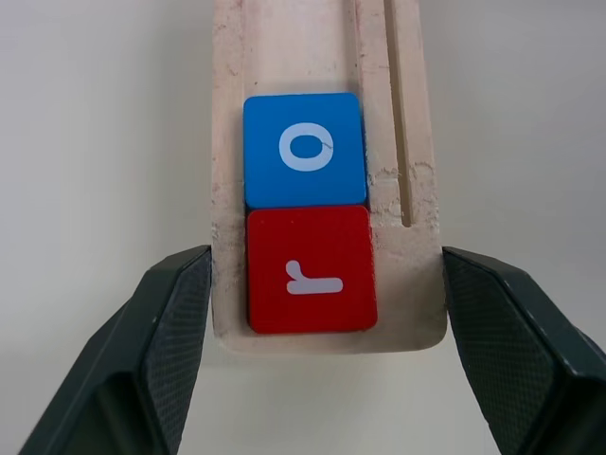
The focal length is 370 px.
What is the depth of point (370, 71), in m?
0.105
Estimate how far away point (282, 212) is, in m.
0.093
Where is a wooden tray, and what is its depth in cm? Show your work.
Position in the image: (381, 161)
Edge pixels: (212, 176), (434, 176)
Size in the image = 434 - 212 = 222 px
True size: about 6.1 cm
Depth = focal length * true size / size in the image = 370 * 6.1 / 222 = 10.2 cm
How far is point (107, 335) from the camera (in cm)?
6.4
